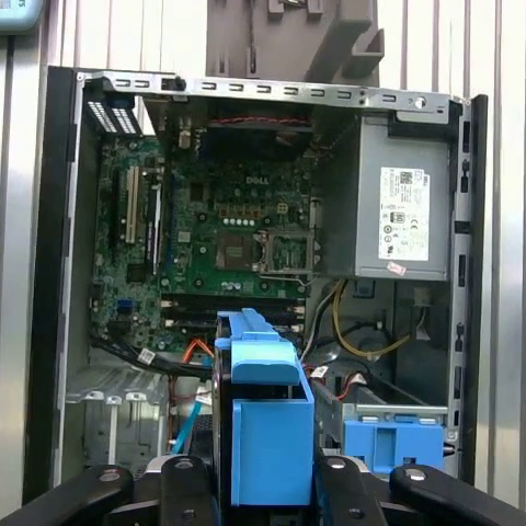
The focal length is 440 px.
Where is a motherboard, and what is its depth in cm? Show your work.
Pixel: (201, 238)
Opposite edges: (96, 240), (314, 254)
Apparent size = √((314 − 96)² + (254 − 240)²) = 218 px
Real size ≈ 24.5 cm
Distance = focal length × real size ÷ apparent size = 440 × 24.5 ÷ 218 = 49.4 cm
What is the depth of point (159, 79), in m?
0.35
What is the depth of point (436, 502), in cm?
9.7
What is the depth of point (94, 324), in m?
0.49
